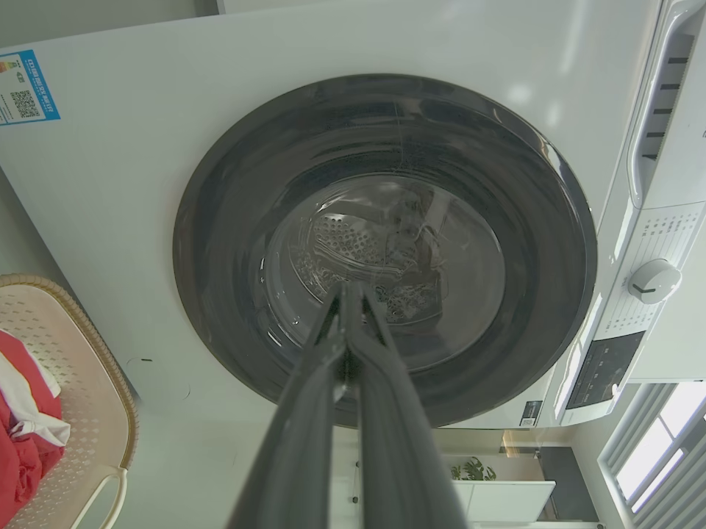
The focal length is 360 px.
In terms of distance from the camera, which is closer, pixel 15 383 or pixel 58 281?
pixel 15 383

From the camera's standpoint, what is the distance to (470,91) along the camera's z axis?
33.6 cm

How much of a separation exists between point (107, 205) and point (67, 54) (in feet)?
0.551

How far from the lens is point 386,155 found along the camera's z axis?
1.255ft

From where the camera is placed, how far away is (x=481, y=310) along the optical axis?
0.473 metres

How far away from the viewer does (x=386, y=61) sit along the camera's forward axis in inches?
13.69

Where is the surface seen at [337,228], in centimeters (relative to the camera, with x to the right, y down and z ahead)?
(-1.9, -4.6, 46.5)

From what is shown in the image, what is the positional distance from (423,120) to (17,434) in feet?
1.806

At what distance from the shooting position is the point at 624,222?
416 mm

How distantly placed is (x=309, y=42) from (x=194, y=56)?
119 mm

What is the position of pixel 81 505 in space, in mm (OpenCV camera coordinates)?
(-334, 296, 403)

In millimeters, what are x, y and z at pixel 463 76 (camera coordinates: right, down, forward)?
(105, -179, 347)

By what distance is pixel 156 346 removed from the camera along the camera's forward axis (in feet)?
1.859

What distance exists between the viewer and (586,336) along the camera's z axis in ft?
1.661

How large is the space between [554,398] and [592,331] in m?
0.145

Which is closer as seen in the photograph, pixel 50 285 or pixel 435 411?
pixel 50 285

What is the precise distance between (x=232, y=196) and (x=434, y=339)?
340mm

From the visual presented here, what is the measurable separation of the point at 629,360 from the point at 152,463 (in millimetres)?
923

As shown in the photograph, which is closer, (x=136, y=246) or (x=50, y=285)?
(x=50, y=285)

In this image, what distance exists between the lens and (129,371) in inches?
23.86

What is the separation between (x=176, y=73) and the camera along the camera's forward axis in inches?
14.50
